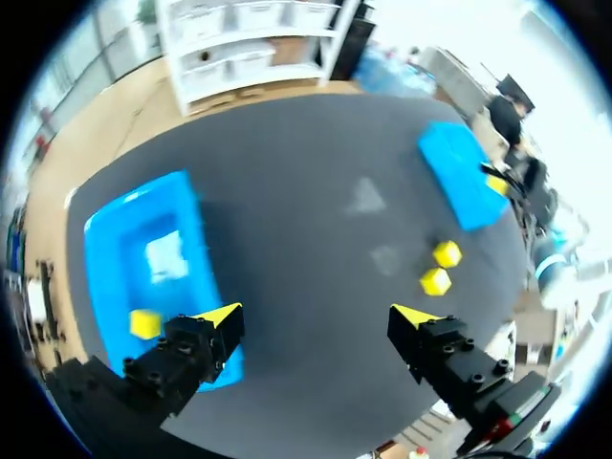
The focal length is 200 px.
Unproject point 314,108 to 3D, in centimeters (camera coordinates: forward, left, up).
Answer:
(33.3, 0.2, 24.0)

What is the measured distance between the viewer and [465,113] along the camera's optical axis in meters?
1.837

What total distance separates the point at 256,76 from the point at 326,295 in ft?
4.946

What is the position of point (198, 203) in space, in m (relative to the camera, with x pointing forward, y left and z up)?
(0.241, 0.160, 0.042)

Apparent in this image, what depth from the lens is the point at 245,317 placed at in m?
0.220

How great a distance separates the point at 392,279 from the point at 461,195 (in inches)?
8.92

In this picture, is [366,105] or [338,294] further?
[366,105]

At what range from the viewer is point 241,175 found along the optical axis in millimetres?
266

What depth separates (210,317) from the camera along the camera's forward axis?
0.288 feet

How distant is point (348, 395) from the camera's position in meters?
0.218

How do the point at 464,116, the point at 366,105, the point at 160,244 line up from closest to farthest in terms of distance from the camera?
1. the point at 160,244
2. the point at 366,105
3. the point at 464,116

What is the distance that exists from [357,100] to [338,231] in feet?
1.025

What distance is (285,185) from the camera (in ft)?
0.911

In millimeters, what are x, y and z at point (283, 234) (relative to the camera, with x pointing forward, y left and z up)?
(259, 41, -1)

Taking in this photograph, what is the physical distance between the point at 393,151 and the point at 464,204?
0.580 feet

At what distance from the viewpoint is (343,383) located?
8.74 inches

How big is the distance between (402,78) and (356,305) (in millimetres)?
1679

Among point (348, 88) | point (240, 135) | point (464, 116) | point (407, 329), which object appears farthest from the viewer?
point (464, 116)

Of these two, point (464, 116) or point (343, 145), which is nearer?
point (343, 145)

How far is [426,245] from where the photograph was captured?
30.9 cm

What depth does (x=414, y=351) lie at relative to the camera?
77mm

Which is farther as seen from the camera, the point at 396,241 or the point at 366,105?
the point at 366,105

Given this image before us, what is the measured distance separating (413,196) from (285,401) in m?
0.386
